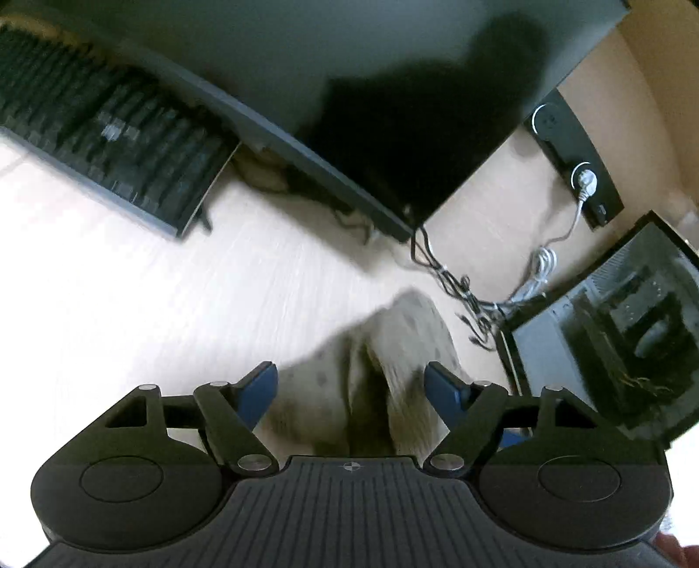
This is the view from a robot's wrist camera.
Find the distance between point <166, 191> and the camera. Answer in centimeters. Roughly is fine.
23 cm
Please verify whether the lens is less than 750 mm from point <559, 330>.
yes
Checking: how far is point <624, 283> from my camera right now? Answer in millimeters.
421 mm
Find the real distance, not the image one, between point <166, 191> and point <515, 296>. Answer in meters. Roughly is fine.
0.63 m
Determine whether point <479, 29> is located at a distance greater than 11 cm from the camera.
yes
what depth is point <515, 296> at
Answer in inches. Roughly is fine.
24 in
